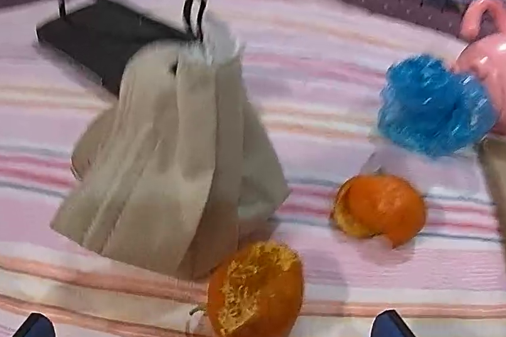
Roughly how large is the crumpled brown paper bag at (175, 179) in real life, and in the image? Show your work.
Physical span ≈ 7.8 cm
Edges: (122, 263), (242, 74)
Span in pixels = sqrt((242 - 122)^2 + (263 - 74)^2) = 224 px
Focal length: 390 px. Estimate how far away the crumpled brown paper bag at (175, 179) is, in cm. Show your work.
Depth = focal length * physical span / span in pixels = 390 * 7.8 / 224 = 13.6 cm
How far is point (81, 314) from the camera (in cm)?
13.8
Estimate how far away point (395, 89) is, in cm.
18.1
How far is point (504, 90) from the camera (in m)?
0.200
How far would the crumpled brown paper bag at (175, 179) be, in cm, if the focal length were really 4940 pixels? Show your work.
Depth = focal length * physical span / span in pixels = 4940 * 7.8 / 224 = 172.0 cm
